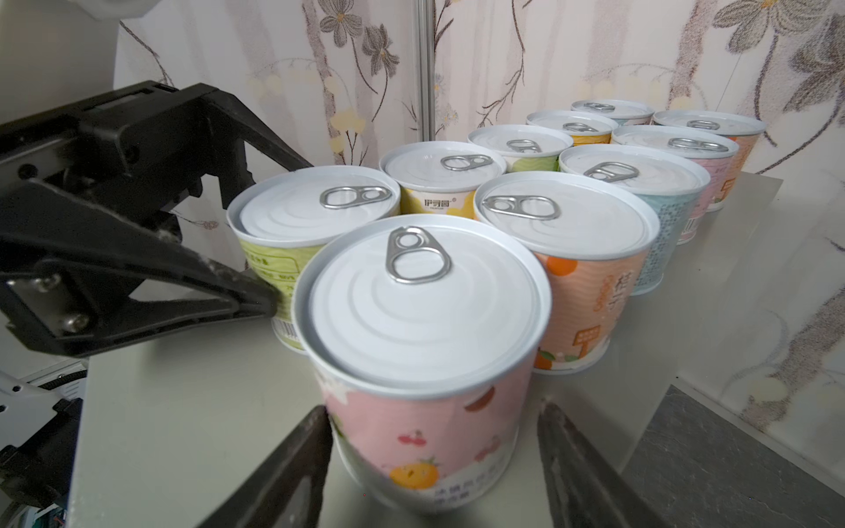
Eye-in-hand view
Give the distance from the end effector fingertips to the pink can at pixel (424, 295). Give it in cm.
4 cm
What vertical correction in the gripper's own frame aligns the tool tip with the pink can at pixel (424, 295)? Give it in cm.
4 cm up
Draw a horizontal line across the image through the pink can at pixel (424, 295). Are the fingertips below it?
yes
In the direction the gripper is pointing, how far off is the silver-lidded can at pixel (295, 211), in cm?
7 cm
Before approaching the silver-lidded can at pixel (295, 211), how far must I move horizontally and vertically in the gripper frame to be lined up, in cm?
6 cm left, 4 cm up
